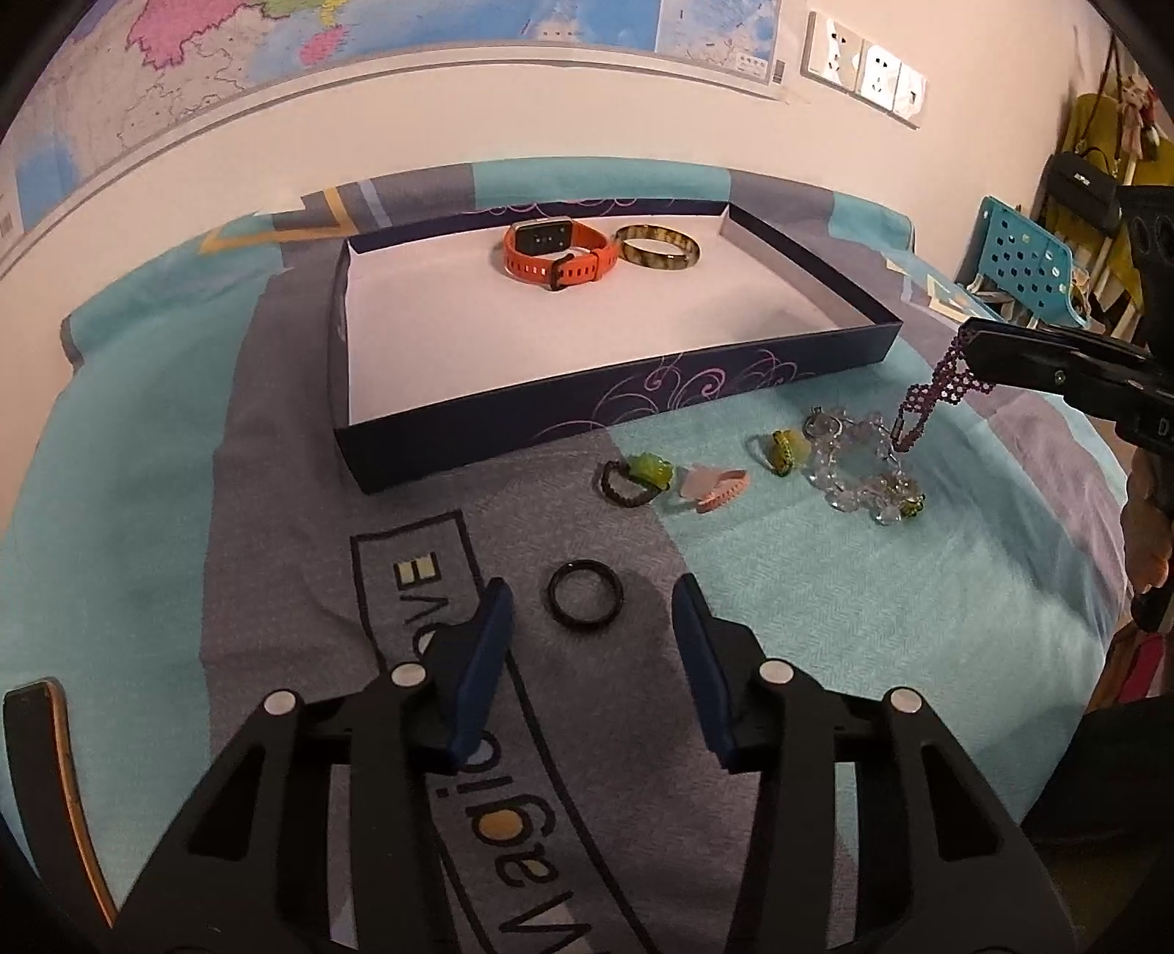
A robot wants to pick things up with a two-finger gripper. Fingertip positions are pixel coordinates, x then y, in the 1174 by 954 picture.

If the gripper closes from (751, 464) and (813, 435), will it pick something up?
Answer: Yes

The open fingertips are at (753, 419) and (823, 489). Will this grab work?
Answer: Yes

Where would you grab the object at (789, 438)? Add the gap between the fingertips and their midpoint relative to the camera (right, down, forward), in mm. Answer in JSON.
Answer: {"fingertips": [[759, 424], [817, 484]], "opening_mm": 36, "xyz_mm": [81, -8, 172]}

